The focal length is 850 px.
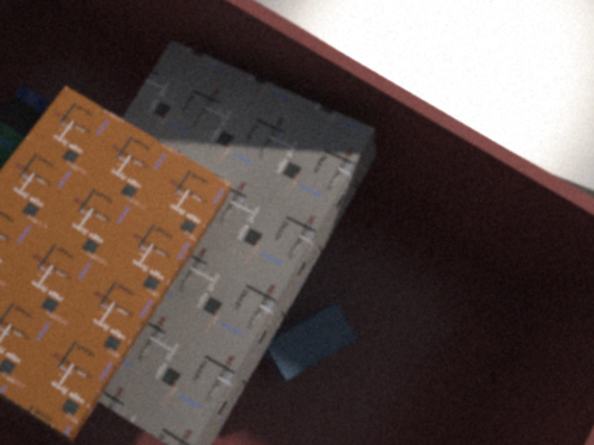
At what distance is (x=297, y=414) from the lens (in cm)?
80.5

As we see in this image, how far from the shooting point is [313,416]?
0.808 metres

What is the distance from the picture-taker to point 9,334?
555 mm

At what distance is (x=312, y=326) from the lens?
0.761 meters

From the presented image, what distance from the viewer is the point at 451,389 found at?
2.744ft

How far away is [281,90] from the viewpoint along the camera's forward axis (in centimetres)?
68.6

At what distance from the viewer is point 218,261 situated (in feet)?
2.116

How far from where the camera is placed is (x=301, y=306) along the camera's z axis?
2.697 ft

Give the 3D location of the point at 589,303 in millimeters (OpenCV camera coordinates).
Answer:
(241, 68, 743)

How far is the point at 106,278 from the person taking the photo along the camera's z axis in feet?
1.913
